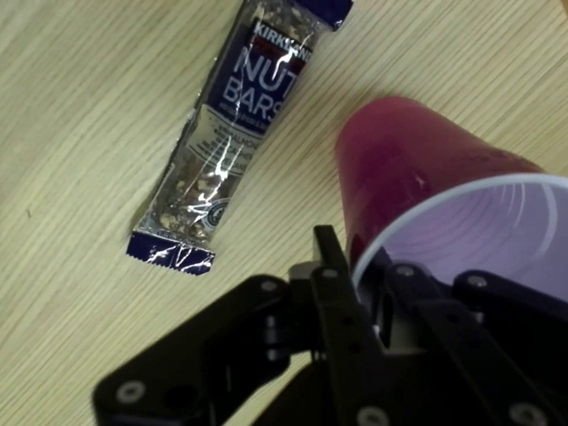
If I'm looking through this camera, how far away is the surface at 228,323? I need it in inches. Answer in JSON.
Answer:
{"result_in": 4.1}
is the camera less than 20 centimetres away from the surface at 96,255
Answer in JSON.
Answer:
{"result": false}
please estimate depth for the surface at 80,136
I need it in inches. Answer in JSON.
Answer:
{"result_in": 8.2}
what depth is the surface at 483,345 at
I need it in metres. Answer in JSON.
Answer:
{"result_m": 0.093}
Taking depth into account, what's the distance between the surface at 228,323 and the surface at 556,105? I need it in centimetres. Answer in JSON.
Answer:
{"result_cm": 26.8}
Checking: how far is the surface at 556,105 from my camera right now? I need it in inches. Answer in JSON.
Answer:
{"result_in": 10.9}
